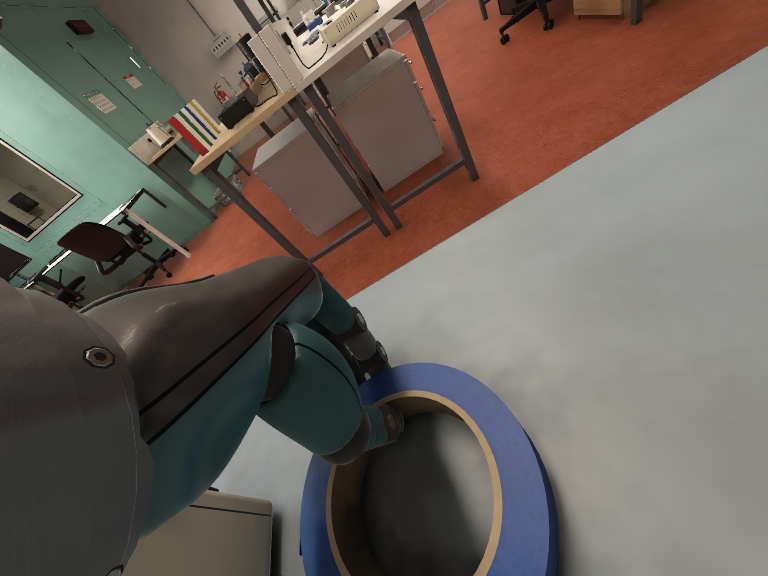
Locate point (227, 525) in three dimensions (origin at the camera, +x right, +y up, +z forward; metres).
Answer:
(-0.076, -0.115, 0.150)

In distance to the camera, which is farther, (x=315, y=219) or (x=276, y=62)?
(x=315, y=219)

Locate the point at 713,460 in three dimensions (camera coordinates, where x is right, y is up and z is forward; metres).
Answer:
(0.117, -0.061, 0.110)

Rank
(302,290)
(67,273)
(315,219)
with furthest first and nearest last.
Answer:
(67,273)
(315,219)
(302,290)

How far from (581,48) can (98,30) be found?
557.3cm

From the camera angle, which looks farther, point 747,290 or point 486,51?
point 486,51

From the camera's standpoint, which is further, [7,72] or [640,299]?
[7,72]

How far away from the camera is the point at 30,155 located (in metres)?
3.10

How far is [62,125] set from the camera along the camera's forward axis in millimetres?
3003

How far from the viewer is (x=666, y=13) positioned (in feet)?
5.60

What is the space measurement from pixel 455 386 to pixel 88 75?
201.15 inches

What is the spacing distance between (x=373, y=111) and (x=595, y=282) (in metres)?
1.93

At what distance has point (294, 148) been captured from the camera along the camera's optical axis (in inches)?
71.99

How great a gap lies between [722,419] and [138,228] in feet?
13.73

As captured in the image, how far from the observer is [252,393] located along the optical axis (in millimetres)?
70

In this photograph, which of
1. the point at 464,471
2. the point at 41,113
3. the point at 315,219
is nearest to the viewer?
the point at 464,471

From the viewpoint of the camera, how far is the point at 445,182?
1.83 m

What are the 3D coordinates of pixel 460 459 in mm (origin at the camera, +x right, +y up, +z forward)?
(37, -84, 150)

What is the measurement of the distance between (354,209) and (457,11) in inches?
144.87

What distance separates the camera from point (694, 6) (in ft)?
5.32

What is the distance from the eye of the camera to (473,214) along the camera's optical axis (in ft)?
5.05

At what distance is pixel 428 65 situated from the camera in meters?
1.29

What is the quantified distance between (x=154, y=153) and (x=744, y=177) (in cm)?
463.0
